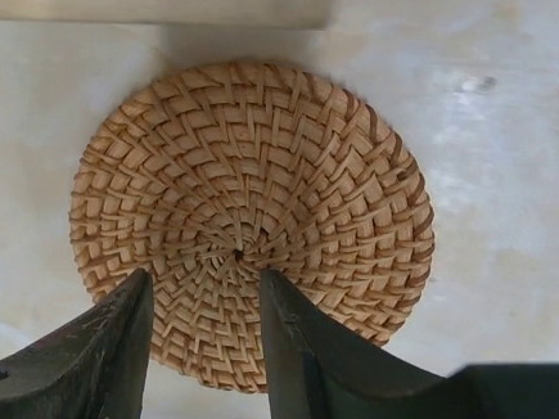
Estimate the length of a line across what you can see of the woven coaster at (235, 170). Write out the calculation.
Physical size ≈ 10.4 cm
Opposite edges: (85, 284), (412, 156)
Apparent size = sqrt((412 - 85)^2 + (284 - 156)^2) = 351 px
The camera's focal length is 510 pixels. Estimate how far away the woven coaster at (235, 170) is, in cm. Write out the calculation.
Distance from the camera = focal length * physical size / apparent size = 510 * 10.4 / 351 = 15.1 cm
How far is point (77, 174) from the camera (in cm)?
14.9
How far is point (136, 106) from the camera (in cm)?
13.9
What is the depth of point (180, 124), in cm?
13.8
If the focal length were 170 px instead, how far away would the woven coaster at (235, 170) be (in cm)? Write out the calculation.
Distance from the camera = focal length * physical size / apparent size = 170 * 10.4 / 351 = 5.0 cm
